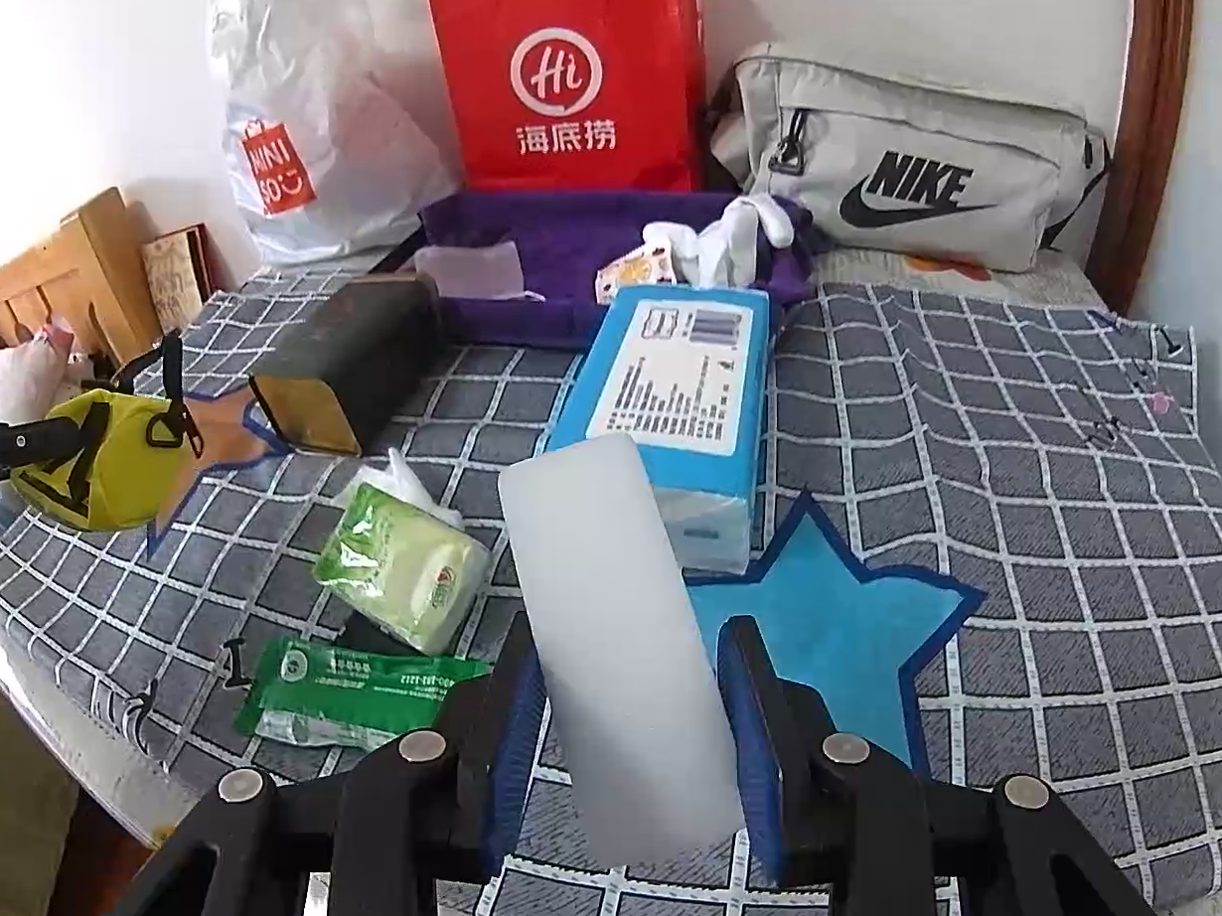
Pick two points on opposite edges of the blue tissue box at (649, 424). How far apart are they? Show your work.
True size ≈ 9.1 cm
Endpoints: (557, 418), (762, 433)
Apparent size = √((762 − 557)² + (433 − 418)²) = 206 px
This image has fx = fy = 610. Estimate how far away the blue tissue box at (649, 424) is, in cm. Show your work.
Depth = focal length × true size / apparent size = 610 × 9.1 / 206 = 26.9 cm
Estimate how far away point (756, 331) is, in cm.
31.0
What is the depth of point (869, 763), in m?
0.07
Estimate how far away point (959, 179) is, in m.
0.42
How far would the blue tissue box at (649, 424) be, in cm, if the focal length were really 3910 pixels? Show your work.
Depth = focal length × true size / apparent size = 3910 × 9.1 / 206 = 172.7 cm
